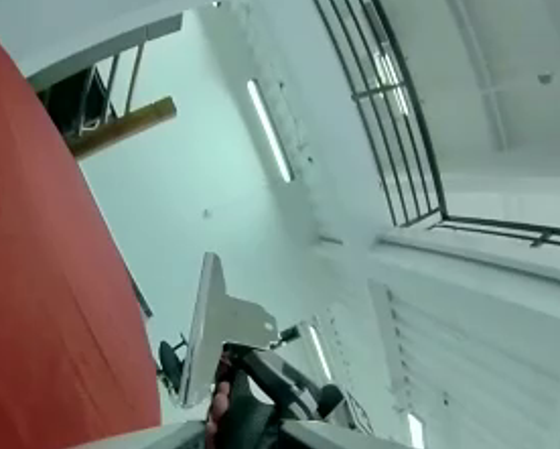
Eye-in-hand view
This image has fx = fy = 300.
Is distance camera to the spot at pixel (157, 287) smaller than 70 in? No
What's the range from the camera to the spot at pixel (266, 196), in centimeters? 418.3 cm
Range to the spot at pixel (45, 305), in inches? 14.5 in
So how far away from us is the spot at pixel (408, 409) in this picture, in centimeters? 332.1 cm
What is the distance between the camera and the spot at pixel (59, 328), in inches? 14.9 in
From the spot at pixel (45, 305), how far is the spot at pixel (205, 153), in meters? 3.731 m
